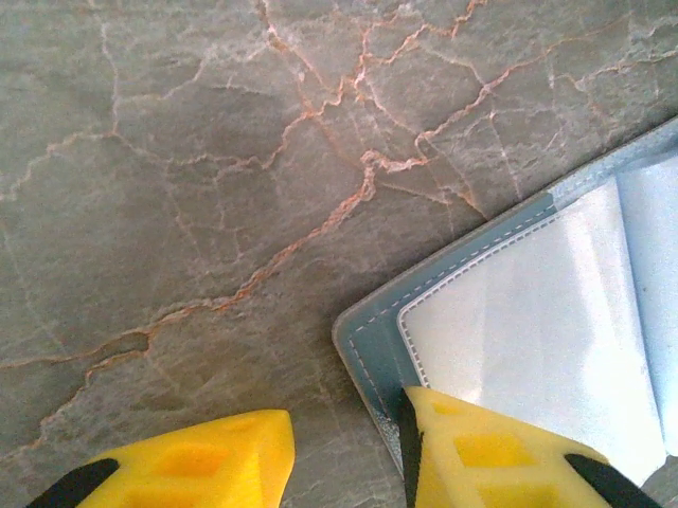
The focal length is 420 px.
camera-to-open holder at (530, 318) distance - 100 millimetres.
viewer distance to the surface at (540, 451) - 65 millimetres.
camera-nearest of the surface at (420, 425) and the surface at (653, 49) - The surface at (420, 425).
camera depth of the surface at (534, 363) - 104 millimetres.
